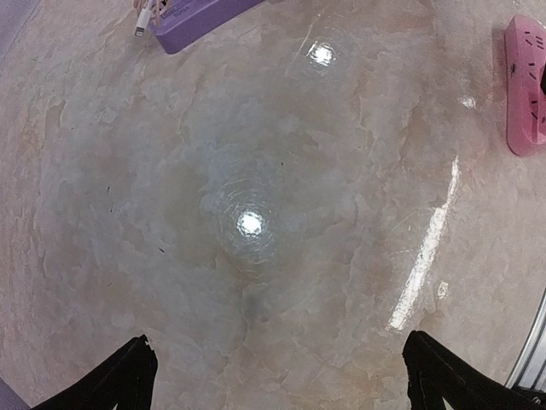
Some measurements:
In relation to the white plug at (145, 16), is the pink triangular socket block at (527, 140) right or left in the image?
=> right
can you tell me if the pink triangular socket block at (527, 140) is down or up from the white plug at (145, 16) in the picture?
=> down
